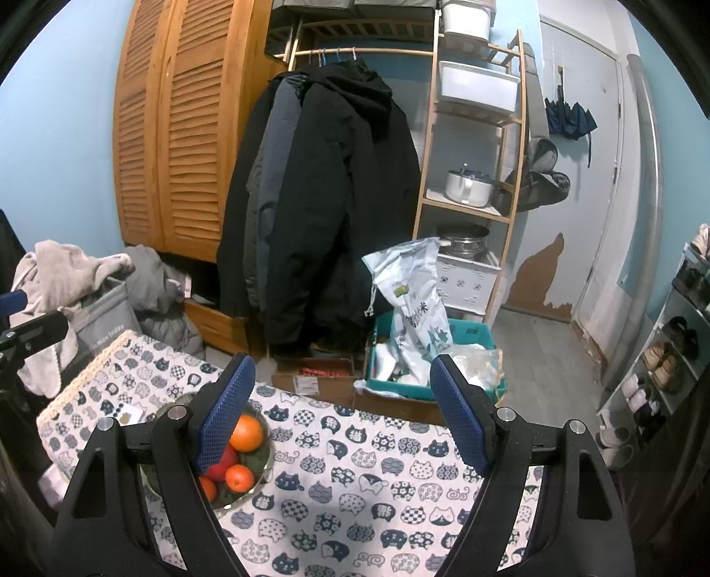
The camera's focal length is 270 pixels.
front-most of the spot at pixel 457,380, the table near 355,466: the spot at pixel 457,380
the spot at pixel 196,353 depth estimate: 99.1 cm
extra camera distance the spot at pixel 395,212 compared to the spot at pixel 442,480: 37.2 cm
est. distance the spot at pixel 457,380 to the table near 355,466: 39.0 cm
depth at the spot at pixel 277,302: 66.5 cm
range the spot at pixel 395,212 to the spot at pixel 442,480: 65.2 cm
